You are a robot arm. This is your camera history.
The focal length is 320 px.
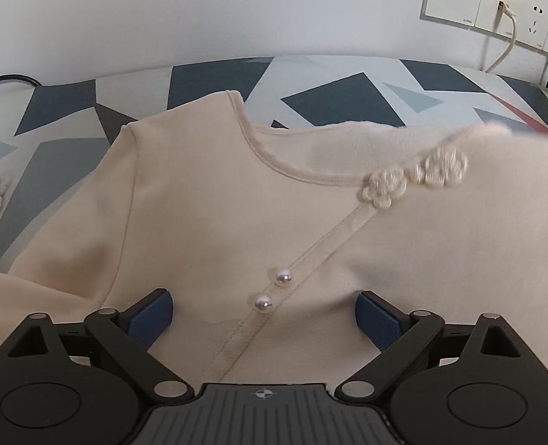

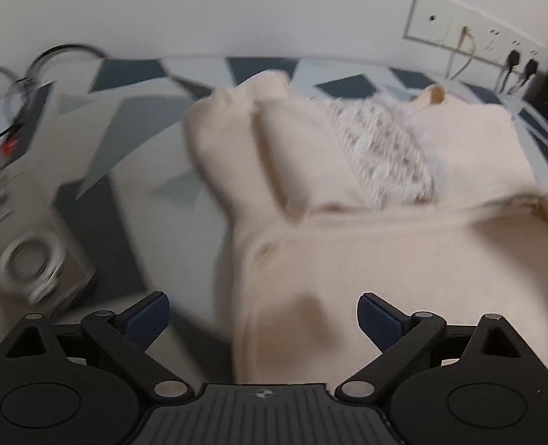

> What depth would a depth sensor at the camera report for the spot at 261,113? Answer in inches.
9.5 inches
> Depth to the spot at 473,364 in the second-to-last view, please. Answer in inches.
2.4 inches
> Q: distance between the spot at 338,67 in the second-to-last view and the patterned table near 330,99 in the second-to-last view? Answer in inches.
2.7 inches
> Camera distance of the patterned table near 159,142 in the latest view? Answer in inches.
11.0 inches
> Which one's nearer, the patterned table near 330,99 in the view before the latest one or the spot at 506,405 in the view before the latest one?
the spot at 506,405 in the view before the latest one
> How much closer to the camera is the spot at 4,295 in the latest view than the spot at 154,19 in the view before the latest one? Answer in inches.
4.2 inches
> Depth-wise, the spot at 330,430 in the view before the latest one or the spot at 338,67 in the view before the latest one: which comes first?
the spot at 330,430 in the view before the latest one
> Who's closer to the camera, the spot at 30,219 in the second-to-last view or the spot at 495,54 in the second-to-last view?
the spot at 30,219 in the second-to-last view
